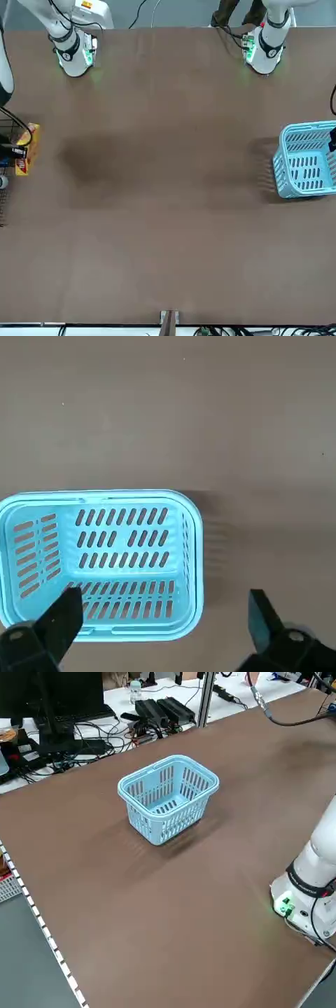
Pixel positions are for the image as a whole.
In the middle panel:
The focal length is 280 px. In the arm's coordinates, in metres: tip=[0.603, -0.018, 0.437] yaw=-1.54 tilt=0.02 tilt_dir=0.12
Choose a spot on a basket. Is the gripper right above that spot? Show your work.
Basket: pixel (191, 541)
Spot straight below the gripper: (182, 504)
Gap right in the picture ≈ 0.018 m
Gap up in the picture ≈ -0.039 m
Picture right, in the arm's axes = (cos(yaw), sin(yaw)) = (cos(-1.54), sin(-1.54)) = (0.031, -1.000)
Picture up, in the arm's axes = (-sin(yaw), cos(yaw)) = (1.000, 0.031)
Move = gap right · picture right + gap up · picture up = 0.018 · (0.031, -1.000) + (-0.039) · (1.000, 0.031) = (-0.038, -0.019) m
New position = tip + move = (0.603, -0.018) + (-0.038, -0.019) = (0.565, -0.037) m
Length of the move = √((-0.038)² + (-0.019)²) = 0.042 m
Lined up (within 0.02 m)? 0.042 ≥ 0.02, so no
